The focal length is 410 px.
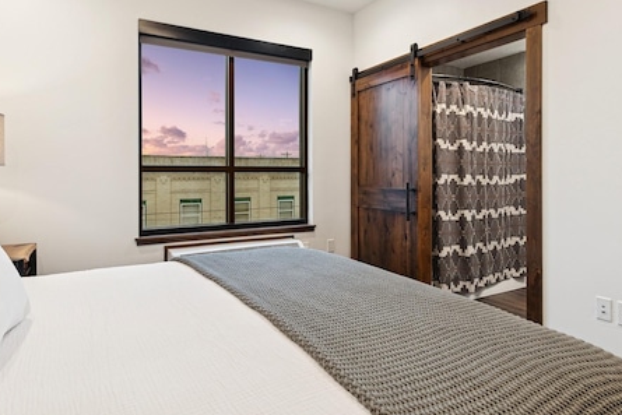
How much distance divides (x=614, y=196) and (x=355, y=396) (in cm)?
192

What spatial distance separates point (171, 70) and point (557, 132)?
3.13m

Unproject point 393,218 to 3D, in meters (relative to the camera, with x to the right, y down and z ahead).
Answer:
(0.71, 0.09, 3.55)

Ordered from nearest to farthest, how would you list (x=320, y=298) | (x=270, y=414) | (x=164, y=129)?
(x=270, y=414)
(x=320, y=298)
(x=164, y=129)

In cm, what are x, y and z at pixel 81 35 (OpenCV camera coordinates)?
(-159, -120, 280)

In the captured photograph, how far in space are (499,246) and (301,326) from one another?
3376 millimetres

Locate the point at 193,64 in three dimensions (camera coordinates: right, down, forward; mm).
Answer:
(-1075, -1315, 3714)

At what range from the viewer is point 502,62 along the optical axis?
4629 mm

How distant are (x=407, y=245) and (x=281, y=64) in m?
1.96

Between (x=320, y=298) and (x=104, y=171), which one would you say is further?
(x=104, y=171)

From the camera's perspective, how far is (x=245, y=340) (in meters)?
1.11

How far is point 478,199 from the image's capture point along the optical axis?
3790 mm

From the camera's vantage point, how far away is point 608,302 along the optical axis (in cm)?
212

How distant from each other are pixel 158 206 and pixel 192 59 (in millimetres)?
1364

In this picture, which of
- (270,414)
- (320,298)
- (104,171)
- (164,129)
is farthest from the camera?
(164,129)

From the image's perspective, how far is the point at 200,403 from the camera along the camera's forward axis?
81 cm

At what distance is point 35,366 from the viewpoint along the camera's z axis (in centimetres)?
96

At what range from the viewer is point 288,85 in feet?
13.0

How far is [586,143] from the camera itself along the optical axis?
2.15 m

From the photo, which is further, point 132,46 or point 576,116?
point 132,46

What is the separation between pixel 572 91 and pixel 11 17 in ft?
11.2

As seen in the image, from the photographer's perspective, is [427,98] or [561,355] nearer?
[561,355]

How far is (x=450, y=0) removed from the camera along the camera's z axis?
2859mm
